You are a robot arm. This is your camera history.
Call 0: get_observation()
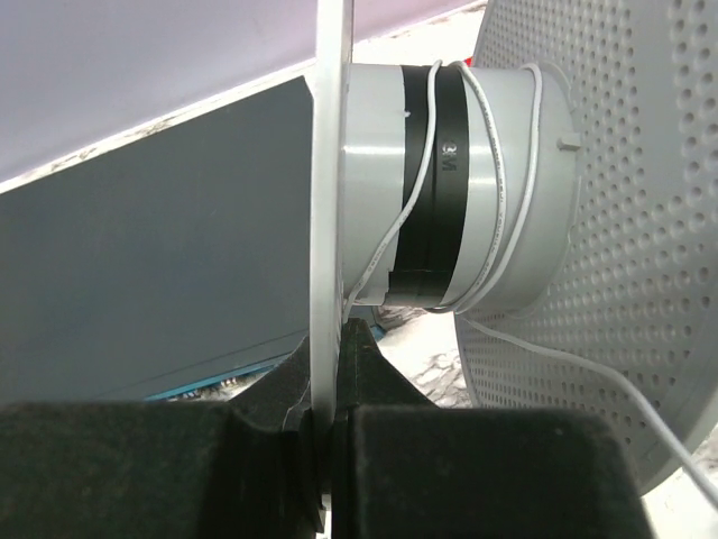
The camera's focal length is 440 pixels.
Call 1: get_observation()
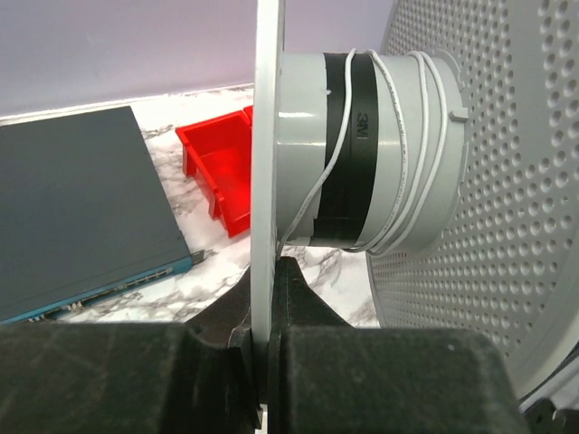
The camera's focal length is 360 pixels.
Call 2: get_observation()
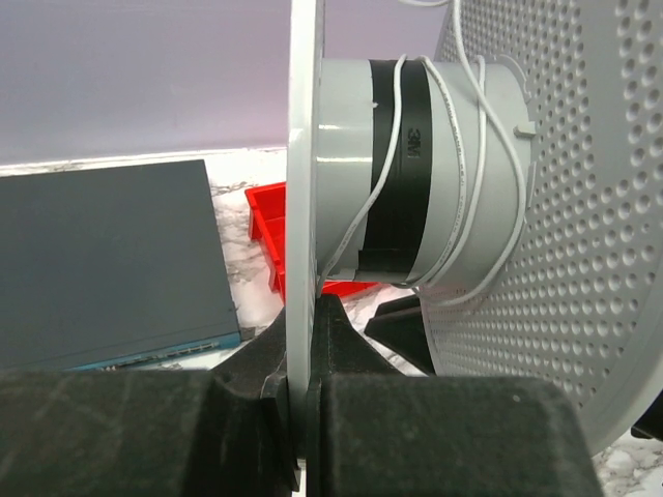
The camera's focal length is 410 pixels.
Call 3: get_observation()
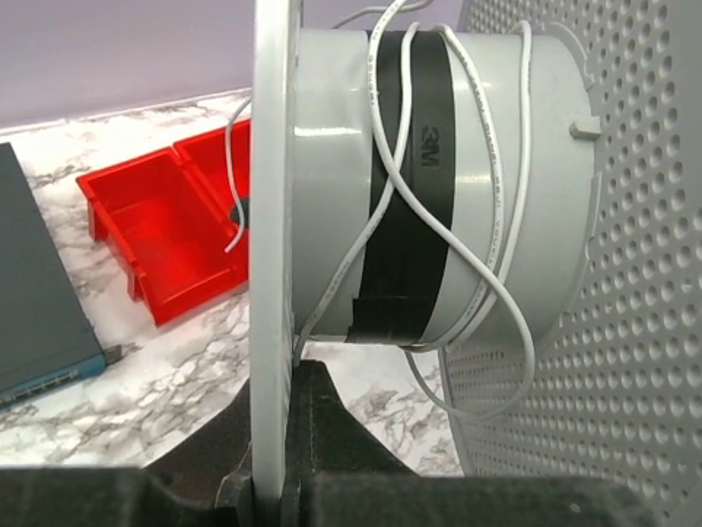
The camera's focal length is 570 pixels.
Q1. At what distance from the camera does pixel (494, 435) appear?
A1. About 16.3 cm.

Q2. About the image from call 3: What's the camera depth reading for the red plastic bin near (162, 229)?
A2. About 70.2 cm.

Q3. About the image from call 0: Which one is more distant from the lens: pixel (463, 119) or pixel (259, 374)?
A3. Pixel (259, 374).

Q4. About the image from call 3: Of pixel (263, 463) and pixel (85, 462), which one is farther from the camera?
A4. Pixel (85, 462).

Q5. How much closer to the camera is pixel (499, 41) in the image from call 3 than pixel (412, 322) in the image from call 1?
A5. 2.1 cm.

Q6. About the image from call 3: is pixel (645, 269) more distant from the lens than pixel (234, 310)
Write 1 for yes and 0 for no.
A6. 0

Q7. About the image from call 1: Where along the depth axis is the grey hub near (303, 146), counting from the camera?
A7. About 11.6 cm.

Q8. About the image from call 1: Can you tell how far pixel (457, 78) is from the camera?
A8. About 12.0 cm.

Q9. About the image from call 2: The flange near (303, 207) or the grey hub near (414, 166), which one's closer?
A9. The flange.

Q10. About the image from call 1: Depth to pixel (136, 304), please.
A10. About 48.2 cm.

